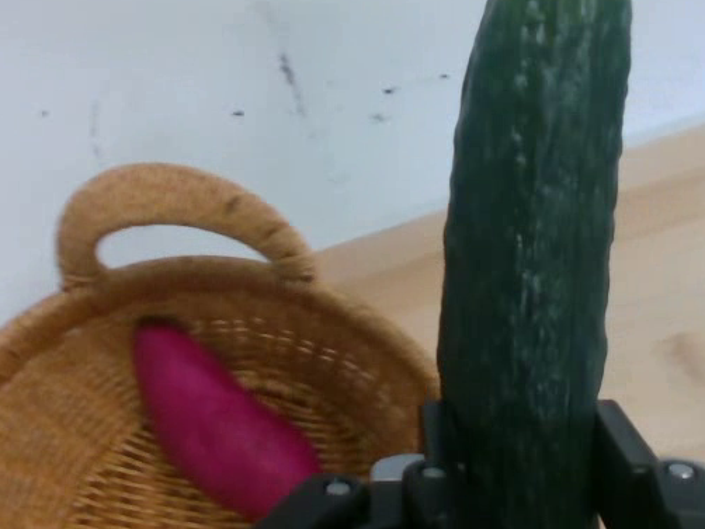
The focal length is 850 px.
Let me know the depth of the spot at pixel (226,402). Report lengths in m. Digits only.
=> 0.366
Camera-to-spot at pixel (274,131) range (m)? Digits only.
=> 0.460
Based on this photo, what's the distance between the spot at pixel (226,402) and the spot at pixel (103,211) (m)? Digits only.
=> 0.097
what depth is the spot at pixel (539,406) at
Report lengths in m. Digits only.
=> 0.156
